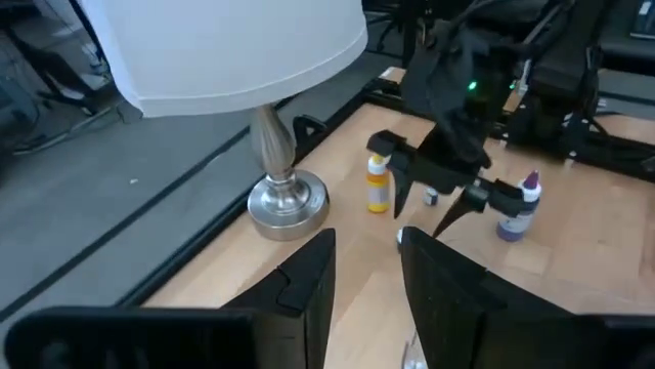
What's the approach distance from the fingertips to the yellow bottle at pixel (378, 185)? I need it in m. Just the number. 0.349
Is the gripper more to the left than the yellow bottle at pixel (378, 185) is? Yes
